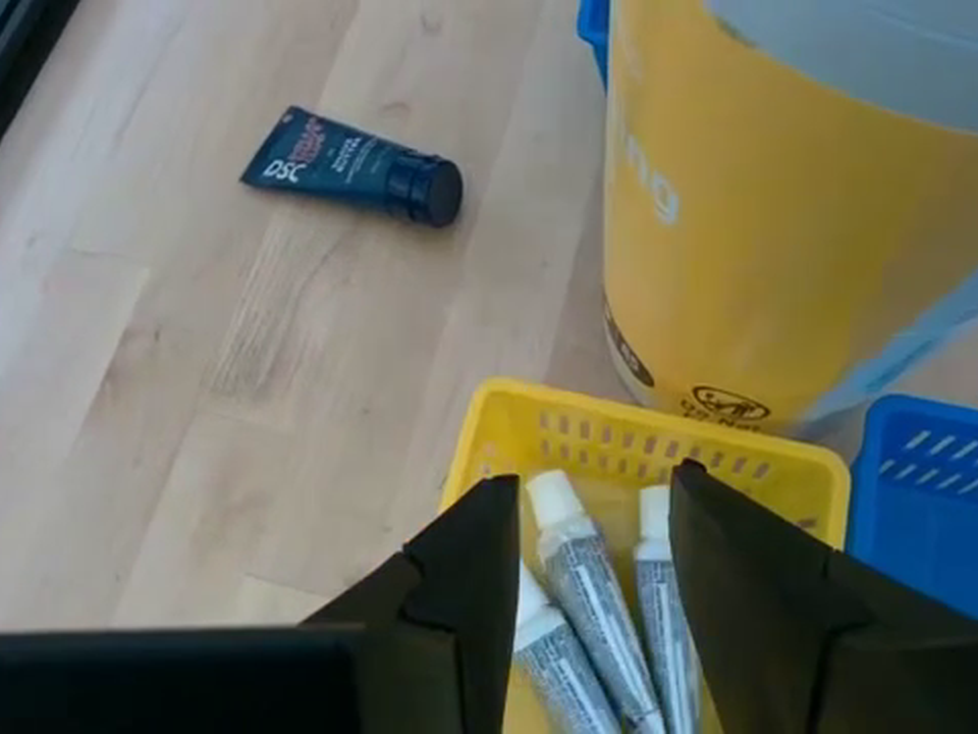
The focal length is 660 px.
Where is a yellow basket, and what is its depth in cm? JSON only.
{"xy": [538, 429], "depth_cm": 21.8}
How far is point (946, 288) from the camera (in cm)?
10.8
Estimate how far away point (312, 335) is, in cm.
28.0
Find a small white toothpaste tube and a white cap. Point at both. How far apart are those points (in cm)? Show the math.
Small white toothpaste tube: pixel (571, 543), depth ≈ 21.8 cm
White cap: pixel (557, 506), depth ≈ 22.5 cm
Offset in the image plane ≈ 1.2 cm
Depth offset = 22.5 - 21.8 = 0.7 cm
Straight-line distance = sqrt(offset in the image plane^2 + depth offset^2) = sqrt(1.2^2 + 0.7^2) = 1.4 cm
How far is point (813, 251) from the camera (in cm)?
10.8
